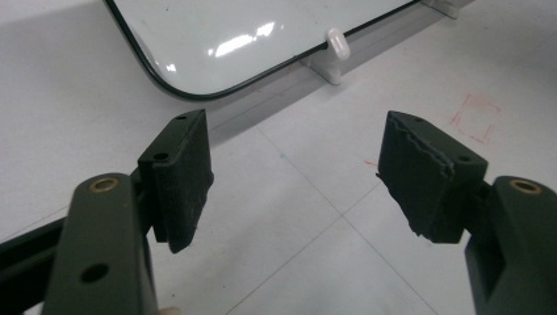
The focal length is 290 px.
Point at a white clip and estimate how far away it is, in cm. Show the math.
Location: (323, 62)
Opposite edges: (320, 76), (345, 40)
Apparent span = √((345 − 320)² + (76 − 40)²) = 44 px
Actual span ≈ 3.3 cm
Distance from the camera = focal length × actual span ÷ apparent span = 290 × 3.3 ÷ 44 = 21.8 cm
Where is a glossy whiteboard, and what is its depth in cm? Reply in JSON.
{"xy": [209, 43], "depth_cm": 15.5}
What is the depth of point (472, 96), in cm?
22.0
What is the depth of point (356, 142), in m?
0.186
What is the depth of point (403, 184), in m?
0.096
